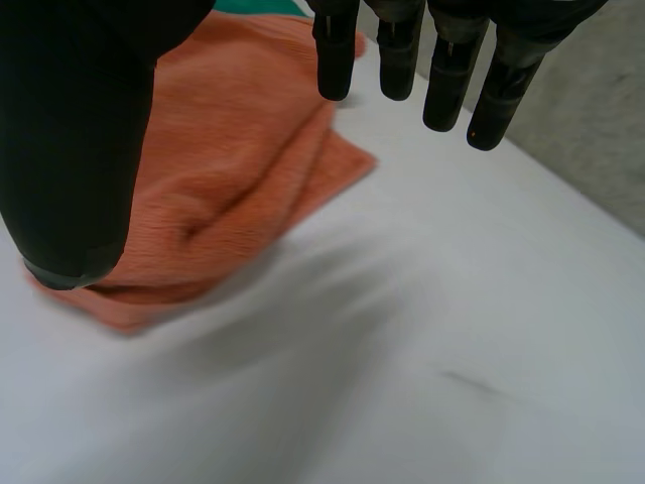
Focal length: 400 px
Question: what is distance between the spot at pixel (189, 210) and the spot at pixel (122, 388)
(Unit: cm) Number only.
Answer: 10.9

Question: which is nearer, the spot at pixel (468, 241) or the spot at pixel (504, 176)
Answer: spot at pixel (468, 241)

Question: Say the depth of the spot at pixel (613, 244). (Unit: cm) Number only.
Answer: 50.8

Question: Find which of the spot at pixel (592, 30) and the spot at pixel (122, 388) lies farther from the camera.
Answer: spot at pixel (592, 30)

Question: What's the distance to the spot at pixel (189, 210) from the camera position? (Unit: cm) Number only.
Answer: 24.0

Question: 10 cm: is the spot at pixel (389, 212) farther than that from the camera?
Answer: yes

Question: Estimate the distance that separates the spot at pixel (389, 212) and the spot at pixel (592, 30). (Unit: cm) Number only.
Answer: 47.7

Question: Taking depth into account, what's the distance between the spot at pixel (504, 176) and the spot at pixel (613, 244)? (Unit: cm) Number only.
Answer: 16.3

